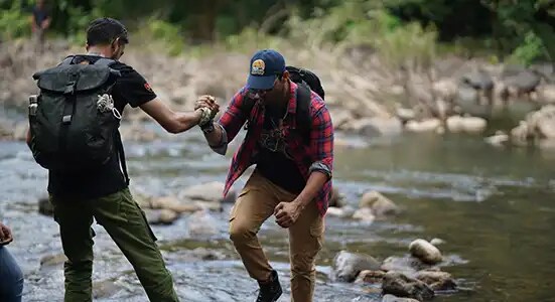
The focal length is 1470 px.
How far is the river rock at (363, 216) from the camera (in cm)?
1489.9
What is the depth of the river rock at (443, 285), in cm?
1045.4
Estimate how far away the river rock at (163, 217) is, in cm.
1412.1
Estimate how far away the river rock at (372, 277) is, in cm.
1067.9
